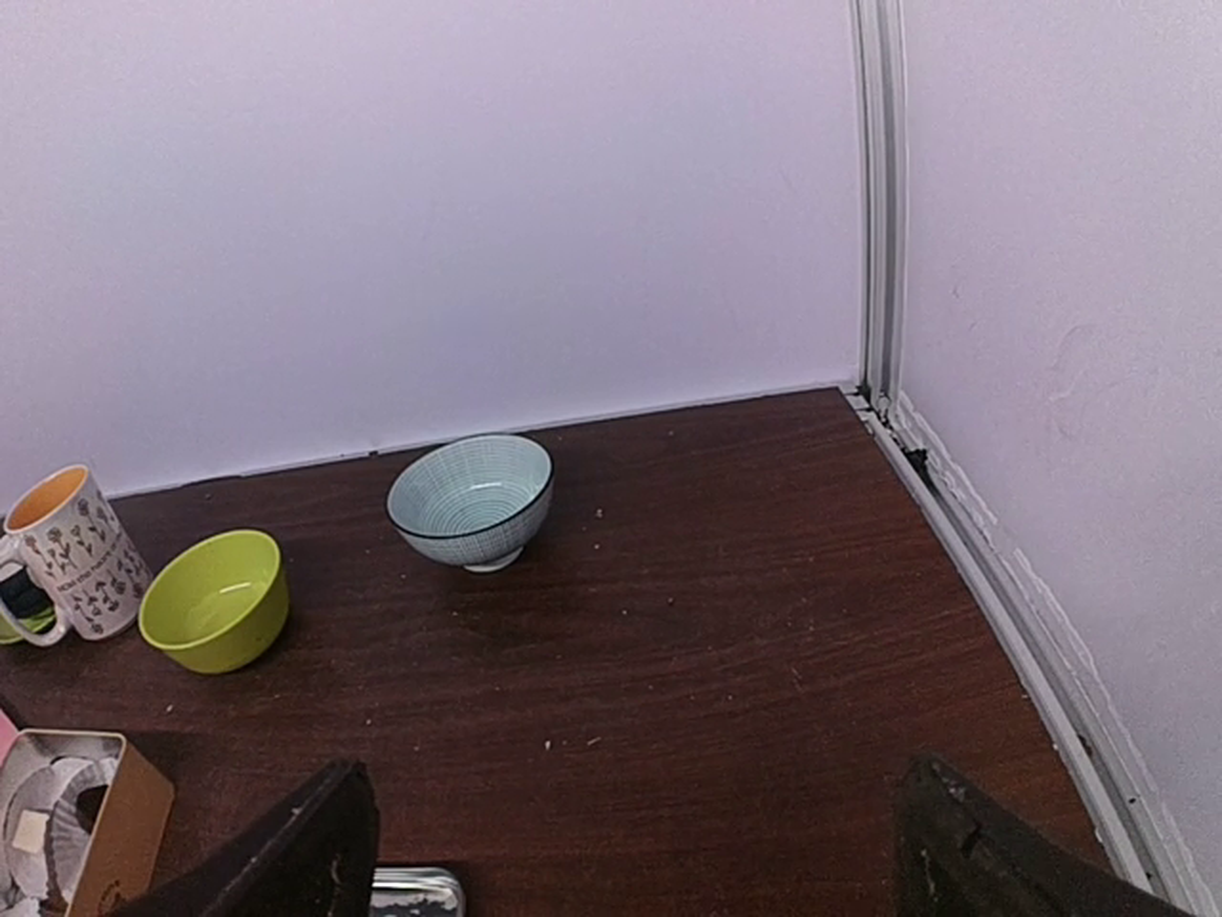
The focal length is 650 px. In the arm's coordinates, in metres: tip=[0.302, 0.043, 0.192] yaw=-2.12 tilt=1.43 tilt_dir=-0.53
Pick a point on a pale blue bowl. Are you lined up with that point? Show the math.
Pale blue bowl: at (474, 501)
Where the gripper would land, going straight down: below the image
Gap right in the image ~ -0.128 m
Gap up in the image ~ 0.313 m
Image right, in the arm's axes = (cos(yaw), sin(yaw)) = (cos(-2.12), sin(-2.12)) = (-0.522, -0.853)
Image up, in the arm's axes = (-sin(yaw), cos(yaw)) = (0.853, -0.522)
Move = gap right * image right + gap up * image up = -0.128 * (-0.522, -0.853) + 0.313 * (0.853, -0.522) = (0.334, -0.054) m
Target = tip + move = (0.302, 0.043) + (0.334, -0.054) = (0.636, -0.011) m
Distance to move = sqrt(0.334**2 + (-0.054)**2) = 0.338 m
Lined up (within 0.02 m)? 0.338 >= 0.02, so no
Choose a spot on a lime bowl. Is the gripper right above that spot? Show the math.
Lime bowl: at (218, 600)
Where the gripper would land, going straight down: below the image
Gap right in the image ~ -0.322 m
Gap up in the image ~ 0.235 m
Image right, in the arm's axes = (cos(yaw), sin(yaw)) = (cos(-2.12), sin(-2.12)) = (-0.522, -0.853)
Image up, in the arm's axes = (-sin(yaw), cos(yaw)) = (0.853, -0.522)
Move = gap right * image right + gap up * image up = -0.322 * (-0.522, -0.853) + 0.235 * (0.853, -0.522) = (0.369, 0.152) m
Target = tip + move = (0.302, 0.043) + (0.369, 0.152) = (0.671, 0.195) m
Distance to move = sqrt(0.369**2 + 0.152**2) = 0.399 m
Lined up (within 0.02 m)? 0.399 >= 0.02, so no
